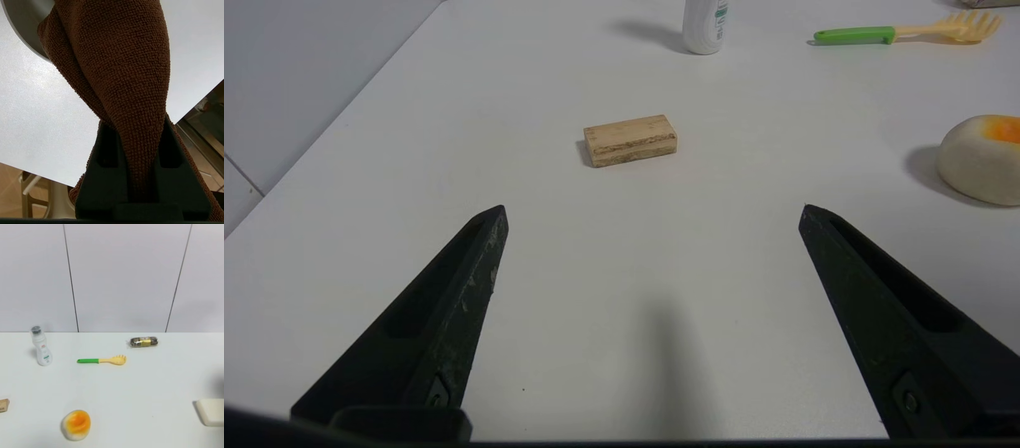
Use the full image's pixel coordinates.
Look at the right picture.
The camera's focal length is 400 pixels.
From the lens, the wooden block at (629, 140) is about 32.3 centimeters away.
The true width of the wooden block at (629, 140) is 3.6 centimeters.
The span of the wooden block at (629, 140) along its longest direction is 7.4 centimeters.
